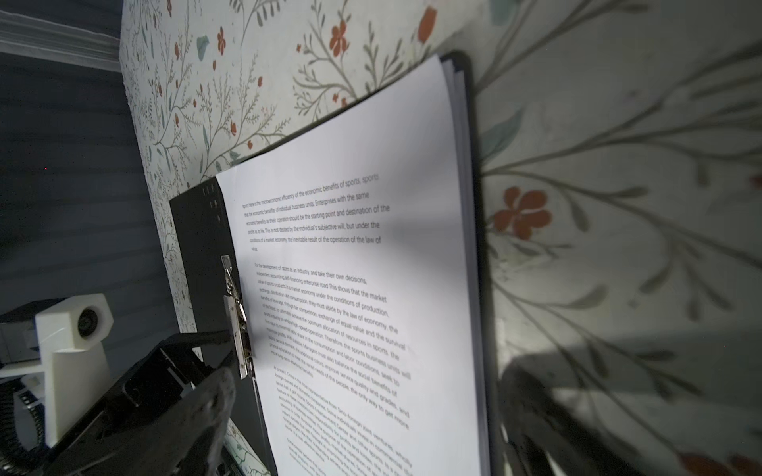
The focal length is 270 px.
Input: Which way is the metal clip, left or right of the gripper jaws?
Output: Left
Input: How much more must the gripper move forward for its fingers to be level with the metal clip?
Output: 14.1 cm
